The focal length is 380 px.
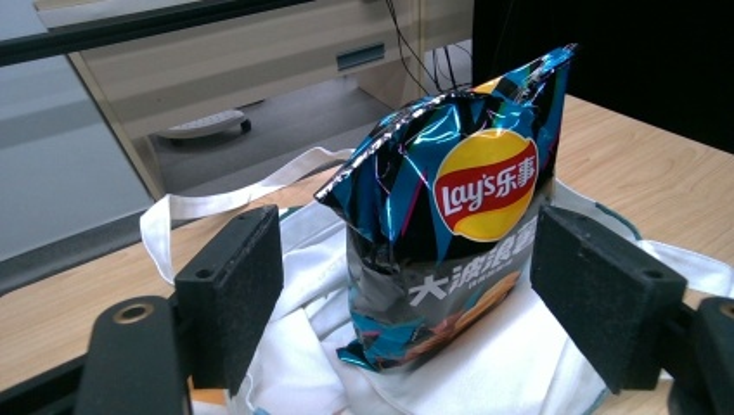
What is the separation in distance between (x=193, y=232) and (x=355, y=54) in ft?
3.943

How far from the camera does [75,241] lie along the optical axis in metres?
1.274

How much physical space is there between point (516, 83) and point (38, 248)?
1.570 meters

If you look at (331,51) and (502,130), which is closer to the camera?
(502,130)

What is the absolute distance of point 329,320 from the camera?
30.3 cm

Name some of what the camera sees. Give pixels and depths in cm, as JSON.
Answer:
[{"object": "chip bag", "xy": [450, 234], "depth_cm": 18.4}]

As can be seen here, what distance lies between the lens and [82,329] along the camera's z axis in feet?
1.098

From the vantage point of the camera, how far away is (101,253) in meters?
1.278

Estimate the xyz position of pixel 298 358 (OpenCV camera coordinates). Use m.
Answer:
(-0.048, 0.110, 0.269)

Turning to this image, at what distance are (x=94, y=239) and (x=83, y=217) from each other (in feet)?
0.316

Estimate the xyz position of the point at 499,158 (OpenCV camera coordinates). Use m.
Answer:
(0.065, -0.023, 0.181)

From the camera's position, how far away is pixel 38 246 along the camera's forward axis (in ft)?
3.999

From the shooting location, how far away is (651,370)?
69 mm

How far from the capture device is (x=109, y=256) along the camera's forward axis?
1.320ft

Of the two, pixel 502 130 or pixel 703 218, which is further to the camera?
pixel 703 218

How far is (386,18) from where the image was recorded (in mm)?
1425

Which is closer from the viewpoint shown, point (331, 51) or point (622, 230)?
point (622, 230)

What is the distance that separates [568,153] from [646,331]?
0.475 m
